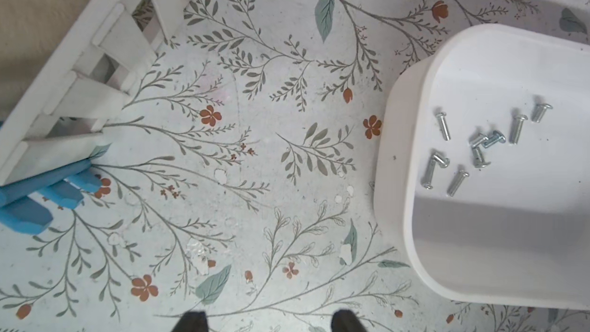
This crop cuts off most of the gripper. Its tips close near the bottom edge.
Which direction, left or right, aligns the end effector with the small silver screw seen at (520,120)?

In this image, the small silver screw seen at (520,120) sits on the gripper's right.

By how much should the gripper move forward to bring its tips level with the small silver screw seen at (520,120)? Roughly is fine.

The approach depth from the fingertips to the small silver screw seen at (520,120) is about 0.18 meters.

